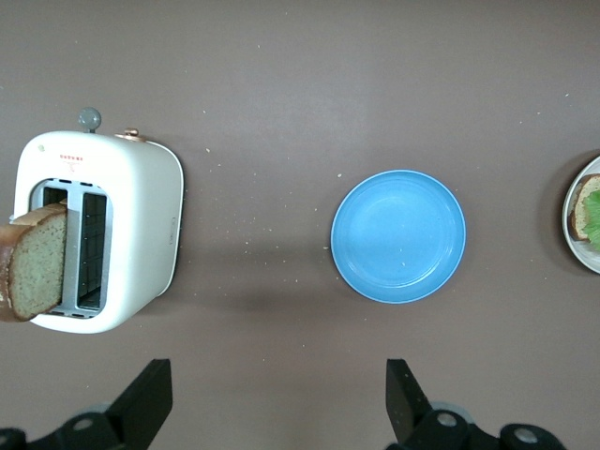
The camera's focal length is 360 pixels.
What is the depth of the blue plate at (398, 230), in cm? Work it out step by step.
Actual size ≈ 19.9 cm
Opposite edges: (349, 285), (446, 188)
Size in pixels = √((446 − 349)² + (285 − 188)²) = 137 px
Depth = focal length × actual size / size in pixels = 360 × 19.9 / 137 = 52.3 cm
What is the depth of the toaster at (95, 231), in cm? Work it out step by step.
Actual size ≈ 21.8 cm
Opposite edges: (87, 333), (104, 135)
Size in pixels = √((104 − 87)² + (333 − 135)²) = 199 px
Depth = focal length × actual size / size in pixels = 360 × 21.8 / 199 = 39.4 cm
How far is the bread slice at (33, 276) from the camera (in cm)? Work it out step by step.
Actual size ≈ 10.6 cm
Opposite edges: (33, 211), (33, 317)
Size in pixels = 317 − 211 = 106 px
Depth = focal length × actual size / size in pixels = 360 × 10.6 / 106 = 36.0 cm
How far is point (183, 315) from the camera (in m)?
0.569
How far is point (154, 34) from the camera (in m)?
0.508
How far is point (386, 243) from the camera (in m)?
0.549
